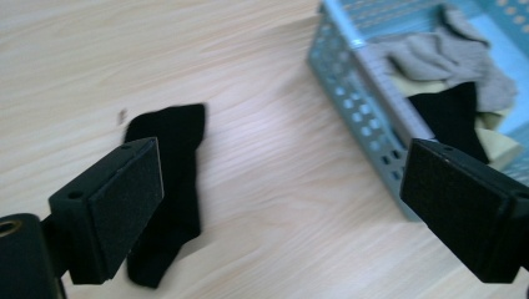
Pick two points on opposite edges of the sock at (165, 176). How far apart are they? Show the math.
Real size ≈ 13.4 cm
Opposite edges: (165, 109), (165, 270)
Apparent size = 270 − 109 = 161 px
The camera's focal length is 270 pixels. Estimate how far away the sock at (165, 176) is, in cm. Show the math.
Distance from the camera = focal length × real size ÷ apparent size = 270 × 13.4 ÷ 161 = 22.5 cm
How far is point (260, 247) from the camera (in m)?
0.216
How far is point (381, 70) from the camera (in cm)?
18.8
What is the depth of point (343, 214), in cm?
23.5
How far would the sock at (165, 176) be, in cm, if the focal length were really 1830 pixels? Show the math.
Distance from the camera = focal length × real size ÷ apparent size = 1830 × 13.4 ÷ 161 = 152.3 cm
